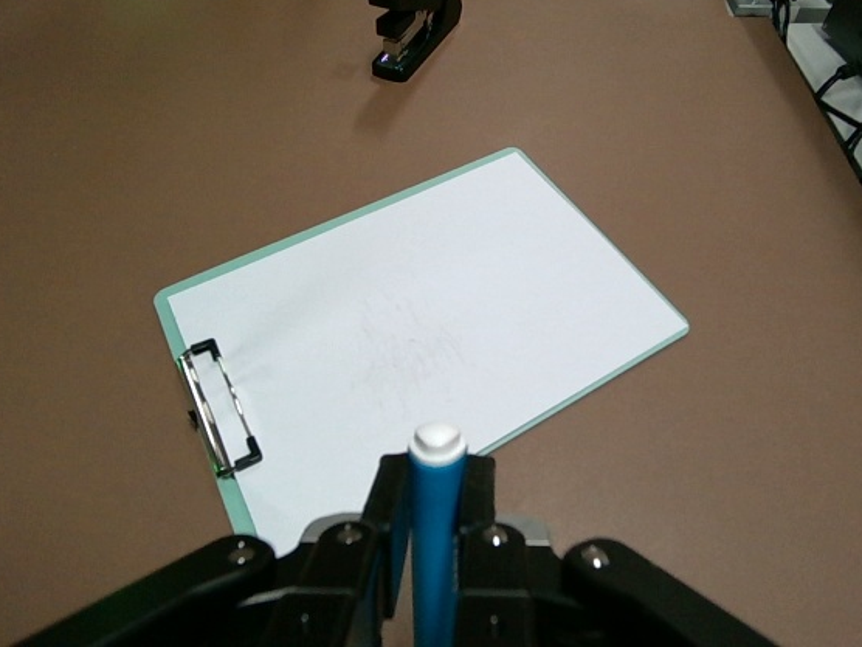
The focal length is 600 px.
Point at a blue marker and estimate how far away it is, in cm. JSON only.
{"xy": [436, 449], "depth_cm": 13.8}
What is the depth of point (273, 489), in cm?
33.8
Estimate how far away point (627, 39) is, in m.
0.635
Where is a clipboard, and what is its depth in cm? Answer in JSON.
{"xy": [467, 301], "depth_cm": 42.1}
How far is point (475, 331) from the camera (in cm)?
40.7
